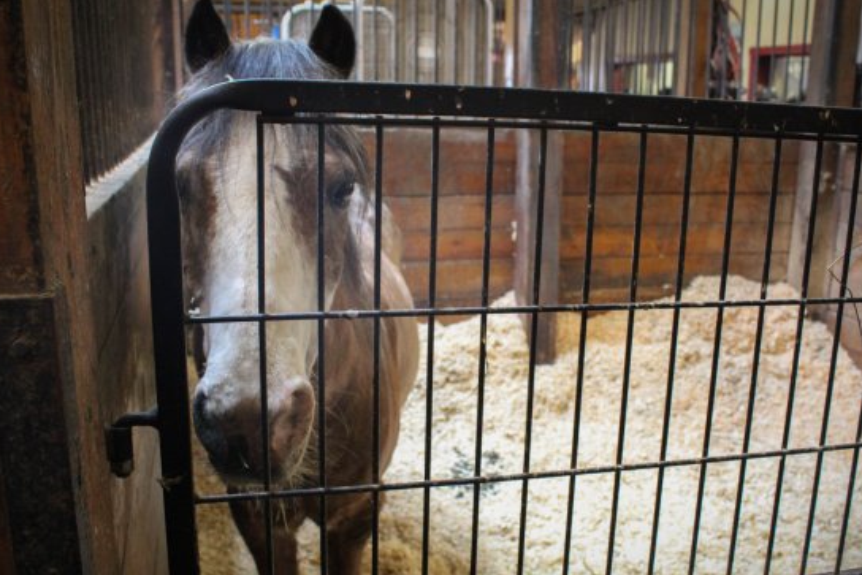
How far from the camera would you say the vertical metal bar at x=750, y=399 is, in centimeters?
96.4
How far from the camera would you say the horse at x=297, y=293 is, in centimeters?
100.4
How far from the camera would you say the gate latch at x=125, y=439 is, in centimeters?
82.6
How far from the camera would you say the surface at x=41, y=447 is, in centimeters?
68.5
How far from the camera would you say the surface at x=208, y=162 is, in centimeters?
102.4
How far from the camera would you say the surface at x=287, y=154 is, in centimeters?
102.4
